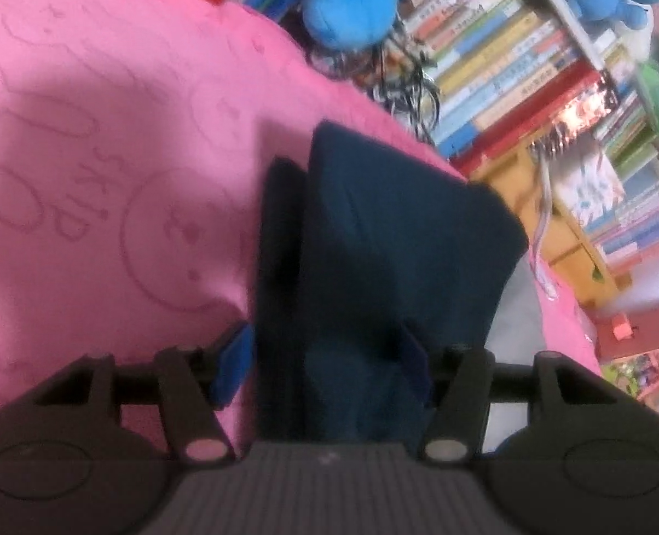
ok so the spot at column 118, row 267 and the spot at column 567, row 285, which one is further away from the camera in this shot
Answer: The spot at column 567, row 285 sits farther back.
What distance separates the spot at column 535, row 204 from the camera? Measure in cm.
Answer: Approximately 48.1 centimeters.
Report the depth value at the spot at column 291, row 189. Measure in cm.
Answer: Close to 22.2 centimeters.
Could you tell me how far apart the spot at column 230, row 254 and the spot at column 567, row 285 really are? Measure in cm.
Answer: They're about 66.2 centimeters apart.
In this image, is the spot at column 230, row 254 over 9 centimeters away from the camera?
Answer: yes
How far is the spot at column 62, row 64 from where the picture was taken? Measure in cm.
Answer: Approximately 15.2 centimeters.
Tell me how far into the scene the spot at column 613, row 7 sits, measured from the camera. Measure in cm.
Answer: It's 31.1 centimeters away.
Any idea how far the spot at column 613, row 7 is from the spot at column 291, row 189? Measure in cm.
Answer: Close to 43.8 centimeters.
